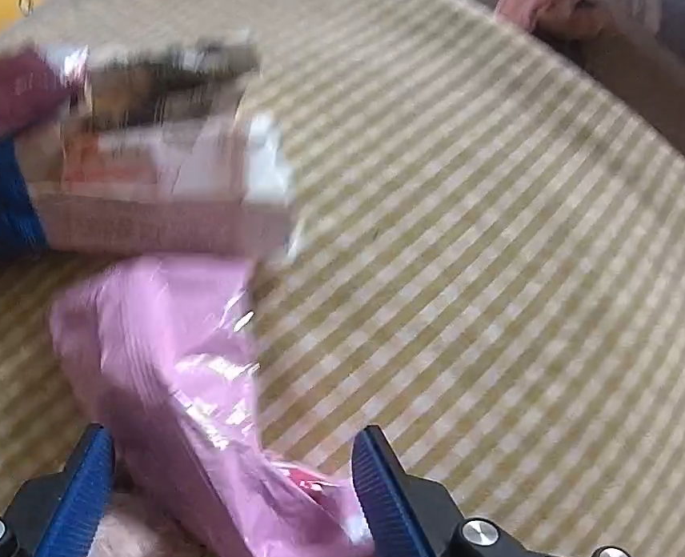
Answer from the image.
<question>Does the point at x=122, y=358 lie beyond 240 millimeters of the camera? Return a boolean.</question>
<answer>false</answer>
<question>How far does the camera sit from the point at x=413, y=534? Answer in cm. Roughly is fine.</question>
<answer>8</answer>
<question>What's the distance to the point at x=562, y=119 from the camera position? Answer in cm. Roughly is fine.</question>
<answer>21</answer>
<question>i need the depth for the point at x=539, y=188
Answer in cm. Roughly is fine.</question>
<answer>19</answer>
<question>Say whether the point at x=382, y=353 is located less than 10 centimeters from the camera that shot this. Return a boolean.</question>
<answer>false</answer>
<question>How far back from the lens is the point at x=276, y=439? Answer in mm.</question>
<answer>151</answer>
